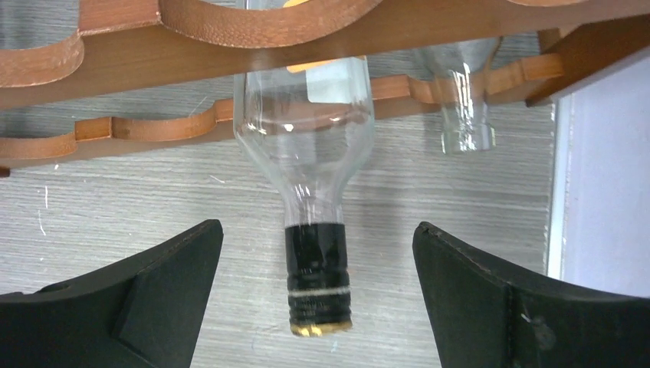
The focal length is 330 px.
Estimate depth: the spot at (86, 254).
25.4 cm

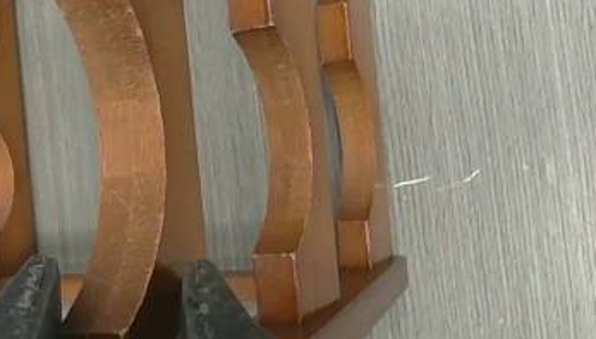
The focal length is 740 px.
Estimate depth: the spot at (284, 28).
23.4 cm

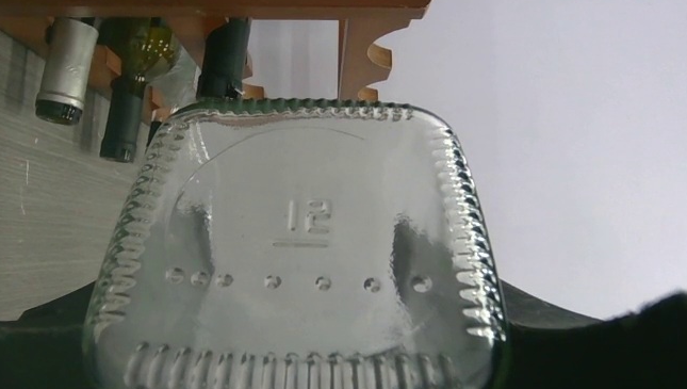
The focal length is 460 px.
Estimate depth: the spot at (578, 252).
74.5 cm

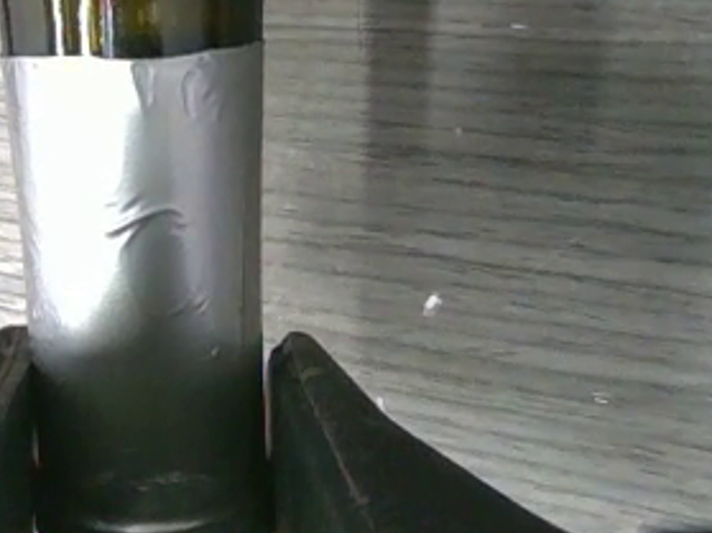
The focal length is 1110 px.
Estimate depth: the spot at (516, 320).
16.2 cm

